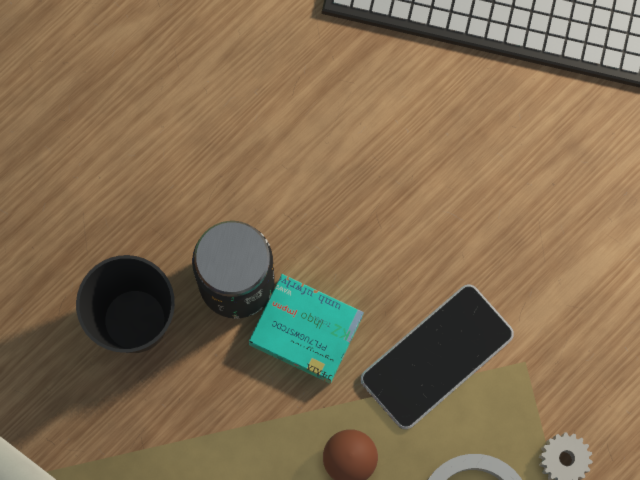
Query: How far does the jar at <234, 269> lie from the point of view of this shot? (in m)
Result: Somewhere near 1.64 meters.
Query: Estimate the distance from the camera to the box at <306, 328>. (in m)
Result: 1.73 meters from the camera.
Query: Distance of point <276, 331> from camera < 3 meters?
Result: Yes
